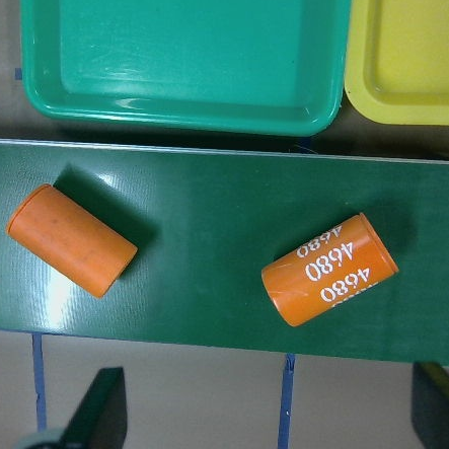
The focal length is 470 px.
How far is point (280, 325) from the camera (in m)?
0.353
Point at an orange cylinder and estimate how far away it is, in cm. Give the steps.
Pixel: (50, 225)
Endpoints: (21, 203), (119, 274)
Size in pixels = √((119 − 21)² + (274 − 203)²) = 121 px
Physical size ≈ 8.3 cm
Depth = focal length × physical size / size in pixels = 470 × 8.3 / 121 = 32.2 cm
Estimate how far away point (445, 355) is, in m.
0.346
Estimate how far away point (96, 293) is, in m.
0.337
